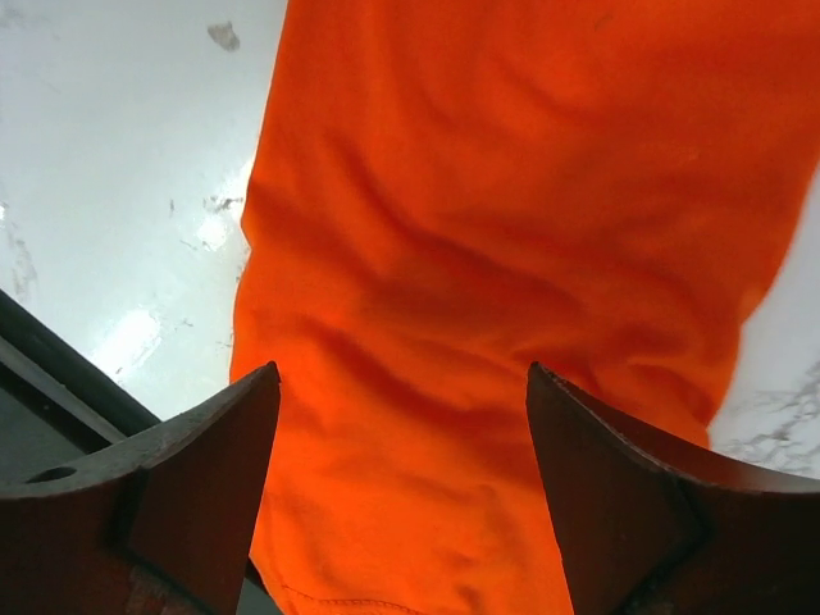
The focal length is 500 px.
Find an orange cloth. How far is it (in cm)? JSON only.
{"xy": [496, 186], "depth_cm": 16.4}
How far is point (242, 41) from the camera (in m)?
0.163
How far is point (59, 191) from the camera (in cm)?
18.6
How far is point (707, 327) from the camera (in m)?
0.170
